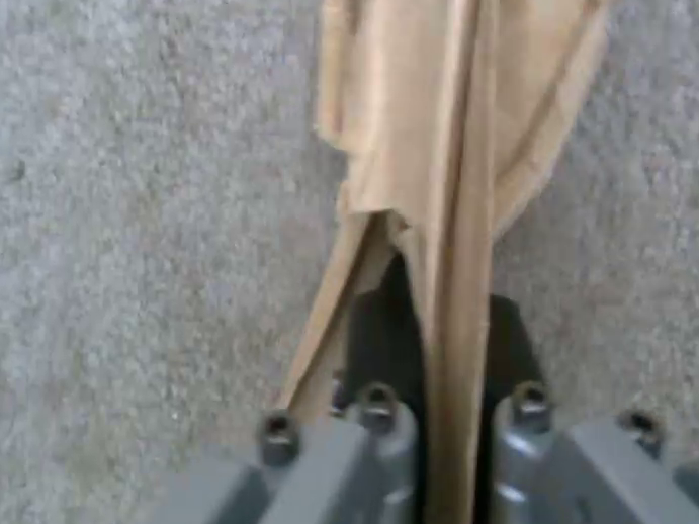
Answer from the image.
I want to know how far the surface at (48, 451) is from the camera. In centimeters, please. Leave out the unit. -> 14
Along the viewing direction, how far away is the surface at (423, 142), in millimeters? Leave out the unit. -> 117
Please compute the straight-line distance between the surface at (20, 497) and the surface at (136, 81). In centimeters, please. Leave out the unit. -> 10
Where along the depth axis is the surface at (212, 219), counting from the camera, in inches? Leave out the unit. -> 6
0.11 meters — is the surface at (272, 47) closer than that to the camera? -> No.
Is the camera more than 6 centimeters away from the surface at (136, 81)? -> Yes.
